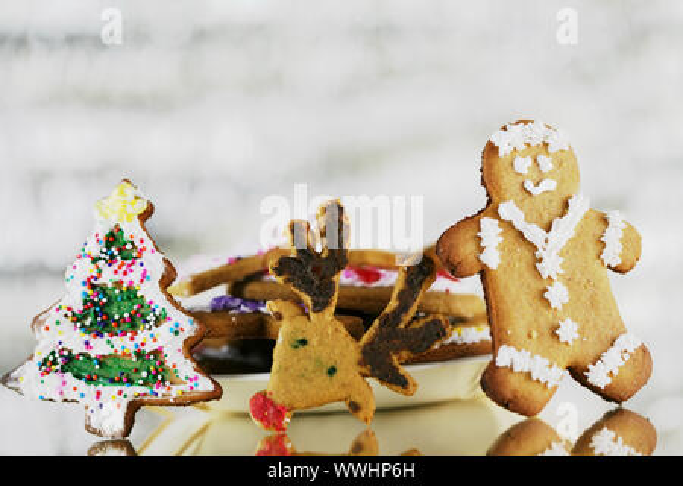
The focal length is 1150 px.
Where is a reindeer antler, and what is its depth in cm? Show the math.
Position in the image: (402, 330)
Edges: (384, 385), (427, 255)
Span in pixels = √((427 - 384)² + (385 - 255)²) = 137 px
Physical span ≈ 4.7 cm
Depth = focal length · physical span / span in pixels = 1150 · 4.7 / 137 = 39.5 cm
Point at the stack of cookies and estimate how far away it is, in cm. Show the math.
Position in the image: (354, 309)
Edges: (172, 293), (484, 306)
Span in pixels = √((484 - 172)² + (306 - 293)²) = 312 px
Physical span ≈ 11.8 cm
Depth = focal length · physical span / span in pixels = 1150 · 11.8 / 312 = 43.5 cm
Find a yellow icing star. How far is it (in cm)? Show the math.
Position in the image: (122, 204)
Edges: (96, 211), (146, 201)
Span in pixels = √((146 - 96)² + (211 - 201)²) = 51 px
Physical span ≈ 1.8 cm
Depth = focal length · physical span / span in pixels = 1150 · 1.8 / 51 = 40.6 cm
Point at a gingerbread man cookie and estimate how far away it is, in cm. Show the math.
Position in the image: (547, 275)
Edges: (510, 123), (583, 385)
Span in pixels = √((583 - 510)² + (385 - 123)²) = 272 px
Physical span ≈ 9.5 cm
Depth = focal length · physical span / span in pixels = 1150 · 9.5 / 272 = 40.2 cm
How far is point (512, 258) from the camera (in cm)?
40.5
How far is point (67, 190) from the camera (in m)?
0.541
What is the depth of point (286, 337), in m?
0.397
